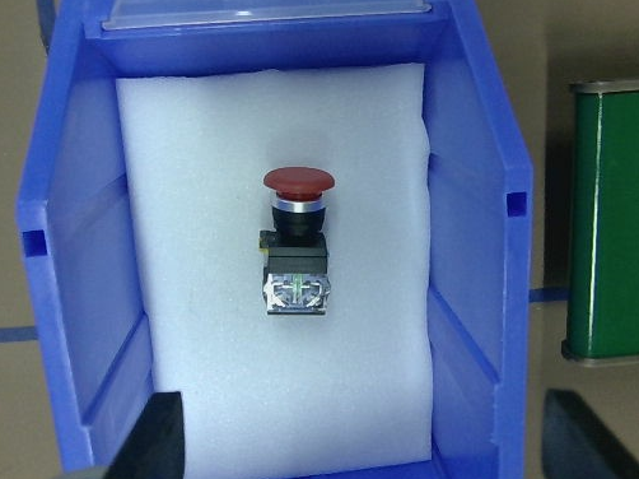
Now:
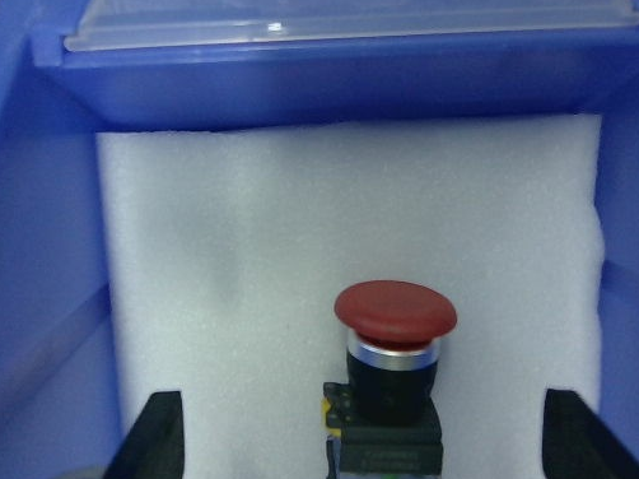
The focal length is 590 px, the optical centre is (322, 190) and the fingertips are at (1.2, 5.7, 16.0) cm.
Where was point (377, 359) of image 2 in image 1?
[288, 207]
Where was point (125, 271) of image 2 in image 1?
[136, 165]
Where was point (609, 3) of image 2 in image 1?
out of view
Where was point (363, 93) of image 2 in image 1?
[277, 52]
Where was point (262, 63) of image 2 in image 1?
[216, 35]
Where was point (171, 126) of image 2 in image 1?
[161, 74]
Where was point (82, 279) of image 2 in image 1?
[111, 167]
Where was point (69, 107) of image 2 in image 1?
[101, 62]
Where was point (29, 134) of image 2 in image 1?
[81, 79]
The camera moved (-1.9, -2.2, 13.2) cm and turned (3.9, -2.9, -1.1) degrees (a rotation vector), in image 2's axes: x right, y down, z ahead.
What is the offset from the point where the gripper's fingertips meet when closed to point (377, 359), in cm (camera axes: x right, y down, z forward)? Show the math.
Same point in image 1: (288, 207)
Lens distortion: small
Corrected for the turn = (288, 207) rotated by (-3.9, 2.9, 1.1) degrees = (317, 247)
Parallax in y = 247 − 359 = -112 px
Pixels from centre = 247 − 190 = 57 px
Depth = (focal length × move down − pixels from centre × move ahead) / parallax = (590 × (-2.2) − 57 × 13.2) / (-112) = (-1298 − 752.4) / (-112) = -2050.4 / (-112) = 18.3 cm
Right of the camera = (x − centre x) × depth / focal length = (377 − 322) × 18.3 / 590 = 1.7 cm
Down from the camera = (y − centre y) × depth / focal length = (359 − 190) × 18.3 / 590 = 5.2 cm
Offset = (right, down, depth) − fingertips = (1.7, 5.2, 18.3) − (1.2, 5.7, 16.0) = (0.5, -0.5, 2.3) cm
Between the fingers? no
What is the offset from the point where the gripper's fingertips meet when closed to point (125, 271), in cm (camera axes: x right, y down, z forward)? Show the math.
Same point in image 1: (136, 165)
Lens distortion: small
Corrected for the turn = (136, 165) rotated by (-3.9, 2.9, 1.1) degrees = (169, 202)
Parallax in y = 202 − 271 = -69 px
Pixels from centre = 202 − 190 = 12 px
Depth = (focal length × move down − pixels from centre × move ahead) / parallax = (590 × (-2.2) − 12 × 13.2) / (-69) = (-1298 − 158.4) / (-69) = -1456.4 / (-69) = 21.1 cm
Right of the camera = (x − centre x) × depth / focal length = (125 − 322) × 21.1 / 590 = -7.0 cm
Down from the camera = (y − centre y) × depth / focal length = (271 − 190) × 21.1 / 590 = 2.9 cm
Offset = (right, down, depth) − fingertips = (-7.0, 2.9, 21.1) − (1.2, 5.7, 16.0) = (-8.2, -2.8, 5.1) cm
Between the fingers? no
